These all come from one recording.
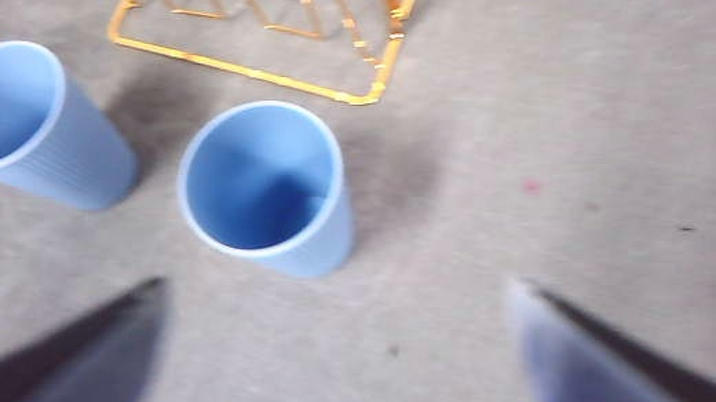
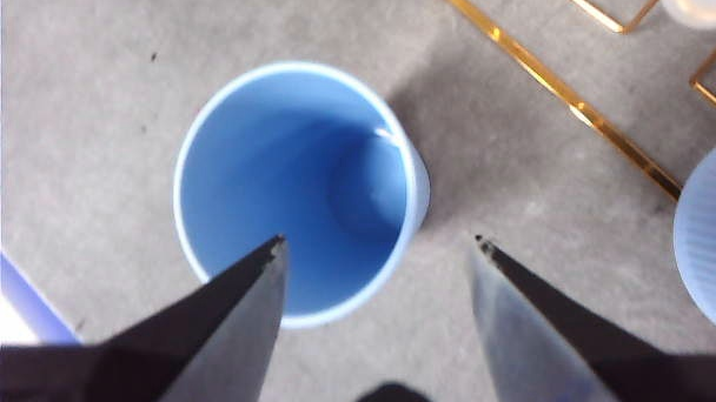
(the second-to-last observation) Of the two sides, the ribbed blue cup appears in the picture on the left.
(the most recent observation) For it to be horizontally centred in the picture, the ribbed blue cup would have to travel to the left.
